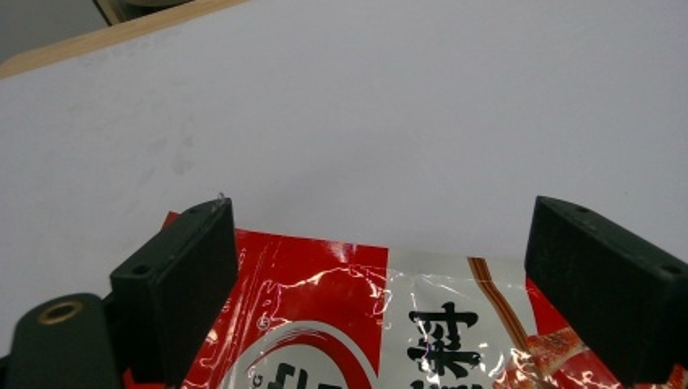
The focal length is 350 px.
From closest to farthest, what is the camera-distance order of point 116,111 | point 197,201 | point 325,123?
1. point 197,201
2. point 325,123
3. point 116,111

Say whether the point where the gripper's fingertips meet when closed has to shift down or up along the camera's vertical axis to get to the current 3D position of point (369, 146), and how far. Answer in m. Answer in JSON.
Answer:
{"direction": "up", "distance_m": 0.037}

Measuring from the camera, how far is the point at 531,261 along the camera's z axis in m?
0.10

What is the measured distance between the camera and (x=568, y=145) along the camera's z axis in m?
0.20

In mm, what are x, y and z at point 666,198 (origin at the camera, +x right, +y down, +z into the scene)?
(165, 2, 179)

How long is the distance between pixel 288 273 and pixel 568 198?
0.488 feet

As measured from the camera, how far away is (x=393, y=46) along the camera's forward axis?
0.28 meters

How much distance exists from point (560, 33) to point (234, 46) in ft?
0.86

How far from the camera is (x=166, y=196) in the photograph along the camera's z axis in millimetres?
203

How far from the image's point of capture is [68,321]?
2.28 inches

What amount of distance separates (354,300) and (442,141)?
0.12 m

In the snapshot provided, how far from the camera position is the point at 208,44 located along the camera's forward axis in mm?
298

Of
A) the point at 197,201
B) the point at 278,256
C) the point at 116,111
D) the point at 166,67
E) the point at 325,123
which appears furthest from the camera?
the point at 166,67

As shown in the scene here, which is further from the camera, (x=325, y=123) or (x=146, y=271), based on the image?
(x=325, y=123)

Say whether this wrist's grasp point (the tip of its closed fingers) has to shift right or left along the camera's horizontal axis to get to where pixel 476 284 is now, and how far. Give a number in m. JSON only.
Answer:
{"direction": "right", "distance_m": 0.045}

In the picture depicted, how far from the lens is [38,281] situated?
0.18 meters

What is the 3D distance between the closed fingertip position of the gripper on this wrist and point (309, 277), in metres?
0.05

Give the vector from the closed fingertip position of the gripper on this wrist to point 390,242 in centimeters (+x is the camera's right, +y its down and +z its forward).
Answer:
(1.3, 1.6, 6.3)

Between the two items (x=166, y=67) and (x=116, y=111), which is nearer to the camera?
(x=116, y=111)

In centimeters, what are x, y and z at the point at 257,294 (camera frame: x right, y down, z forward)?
(-3.7, 4.2, 15.0)

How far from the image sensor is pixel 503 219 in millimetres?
179

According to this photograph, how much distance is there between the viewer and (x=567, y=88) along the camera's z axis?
0.23 m

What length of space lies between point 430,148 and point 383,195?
45mm

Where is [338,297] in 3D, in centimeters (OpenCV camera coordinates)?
(-0.3, 4.3, 14.8)

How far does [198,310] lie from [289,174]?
135 mm

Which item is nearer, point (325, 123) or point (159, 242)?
point (159, 242)

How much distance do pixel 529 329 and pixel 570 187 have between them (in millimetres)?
96
